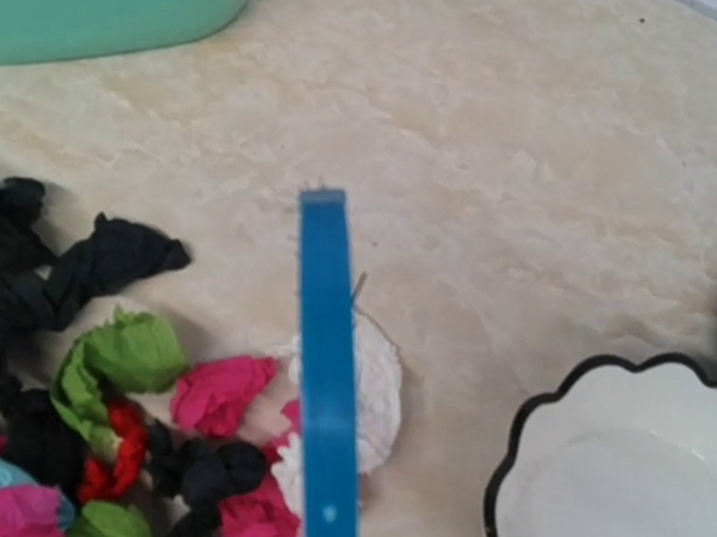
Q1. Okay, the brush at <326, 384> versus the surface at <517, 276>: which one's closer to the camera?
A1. brush at <326, 384>

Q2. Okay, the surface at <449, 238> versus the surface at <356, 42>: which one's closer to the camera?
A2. surface at <449, 238>

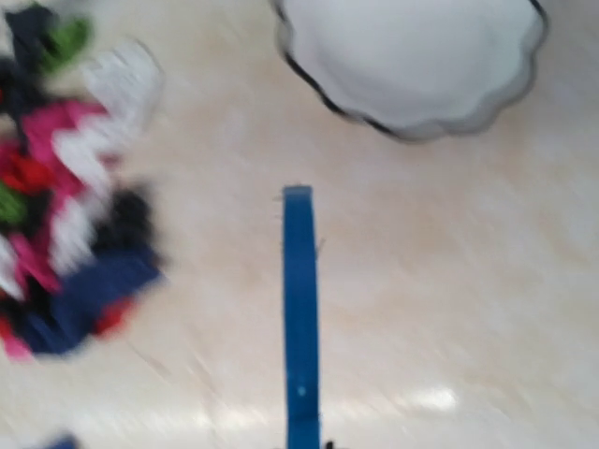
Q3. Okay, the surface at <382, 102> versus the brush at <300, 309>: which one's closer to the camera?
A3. brush at <300, 309>

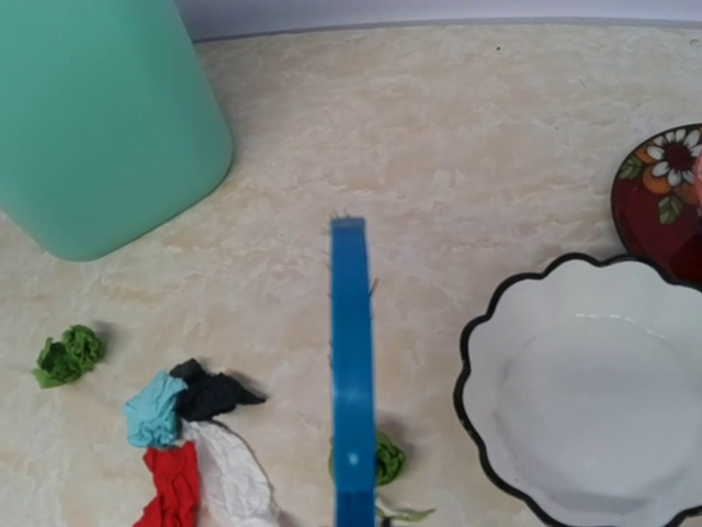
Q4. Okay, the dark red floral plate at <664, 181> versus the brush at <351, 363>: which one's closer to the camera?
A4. brush

